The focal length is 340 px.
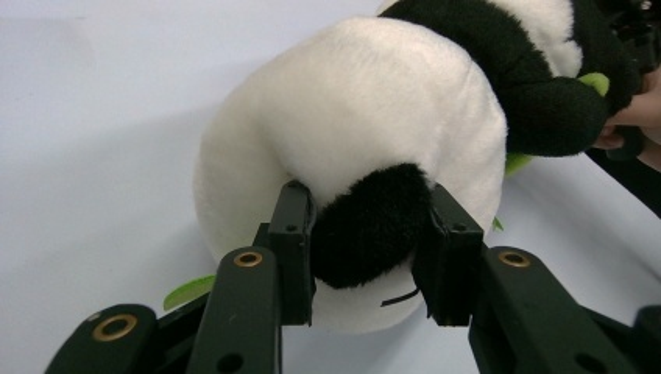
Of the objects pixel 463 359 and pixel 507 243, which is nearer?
pixel 463 359

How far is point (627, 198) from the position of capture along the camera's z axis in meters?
0.427

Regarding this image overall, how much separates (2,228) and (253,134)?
0.426ft

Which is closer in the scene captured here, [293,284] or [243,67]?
[293,284]

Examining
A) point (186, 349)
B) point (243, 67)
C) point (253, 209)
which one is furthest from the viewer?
point (243, 67)

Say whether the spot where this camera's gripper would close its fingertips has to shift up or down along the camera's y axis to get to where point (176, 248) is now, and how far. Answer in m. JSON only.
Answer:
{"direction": "down", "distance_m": 0.023}

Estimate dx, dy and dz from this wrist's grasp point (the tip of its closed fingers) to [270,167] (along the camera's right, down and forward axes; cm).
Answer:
(-2.7, -1.3, -1.6)

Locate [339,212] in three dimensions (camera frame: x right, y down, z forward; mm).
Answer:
(2, 7, 89)

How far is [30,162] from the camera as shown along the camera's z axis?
0.160 metres

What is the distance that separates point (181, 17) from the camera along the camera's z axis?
0.873ft

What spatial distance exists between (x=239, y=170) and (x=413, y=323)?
0.492 feet

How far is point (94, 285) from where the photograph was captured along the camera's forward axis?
0.144 meters

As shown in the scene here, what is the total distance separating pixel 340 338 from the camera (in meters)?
0.175

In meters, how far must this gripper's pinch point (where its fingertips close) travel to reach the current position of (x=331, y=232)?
0.027

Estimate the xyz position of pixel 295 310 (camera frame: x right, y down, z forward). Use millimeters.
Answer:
(-8, 28, 78)

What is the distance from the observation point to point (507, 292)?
6.1cm

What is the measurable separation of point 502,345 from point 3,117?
0.754 ft

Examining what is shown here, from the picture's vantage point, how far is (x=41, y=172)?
160 millimetres

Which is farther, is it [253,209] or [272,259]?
[253,209]

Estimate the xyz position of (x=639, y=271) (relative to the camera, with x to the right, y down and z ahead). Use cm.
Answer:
(31.4, 8.6, 34.1)

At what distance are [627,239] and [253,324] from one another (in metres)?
0.463

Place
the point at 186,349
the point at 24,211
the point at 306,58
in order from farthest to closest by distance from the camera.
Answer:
the point at 24,211 > the point at 306,58 > the point at 186,349

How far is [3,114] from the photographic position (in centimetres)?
16.7

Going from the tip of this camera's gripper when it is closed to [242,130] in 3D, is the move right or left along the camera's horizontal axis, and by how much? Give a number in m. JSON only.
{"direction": "left", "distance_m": 0.035}

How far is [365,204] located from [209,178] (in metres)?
0.055

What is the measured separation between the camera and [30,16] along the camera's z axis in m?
0.206

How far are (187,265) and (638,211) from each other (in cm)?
52.1
